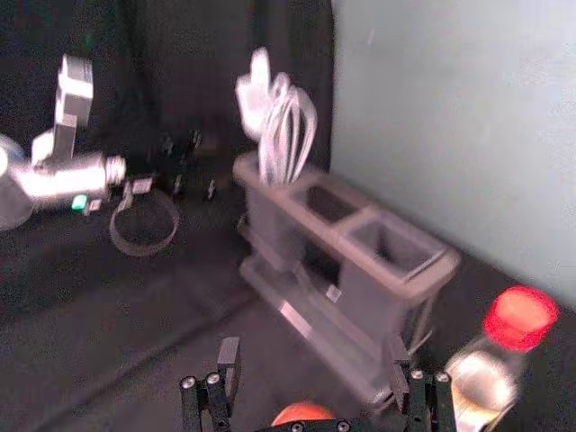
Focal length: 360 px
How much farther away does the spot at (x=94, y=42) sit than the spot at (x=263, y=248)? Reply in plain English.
29.9 centimetres farther.
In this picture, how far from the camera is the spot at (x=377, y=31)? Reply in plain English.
About 81.9 centimetres from the camera.
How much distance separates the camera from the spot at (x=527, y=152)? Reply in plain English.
It's roughly 67.4 centimetres from the lens.
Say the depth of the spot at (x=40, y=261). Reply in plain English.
Looks like 48.7 centimetres.
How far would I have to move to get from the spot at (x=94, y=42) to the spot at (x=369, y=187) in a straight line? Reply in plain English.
Around 75.9 centimetres.
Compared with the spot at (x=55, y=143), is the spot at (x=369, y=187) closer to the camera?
No.
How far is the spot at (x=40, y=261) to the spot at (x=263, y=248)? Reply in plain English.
Somewhere around 32.5 centimetres.
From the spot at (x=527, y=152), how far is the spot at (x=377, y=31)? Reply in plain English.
It's about 42.4 centimetres.
